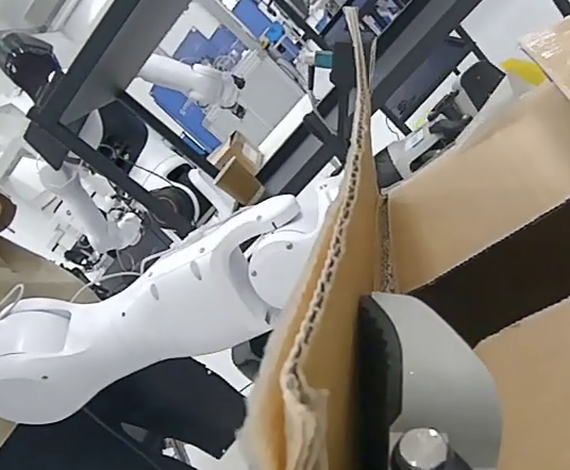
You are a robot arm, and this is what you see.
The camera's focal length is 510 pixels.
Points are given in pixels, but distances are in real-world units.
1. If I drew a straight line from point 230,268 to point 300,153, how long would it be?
0.52 m
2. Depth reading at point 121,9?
0.79 m
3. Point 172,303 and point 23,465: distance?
0.51 m
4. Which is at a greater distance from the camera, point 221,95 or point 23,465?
point 221,95
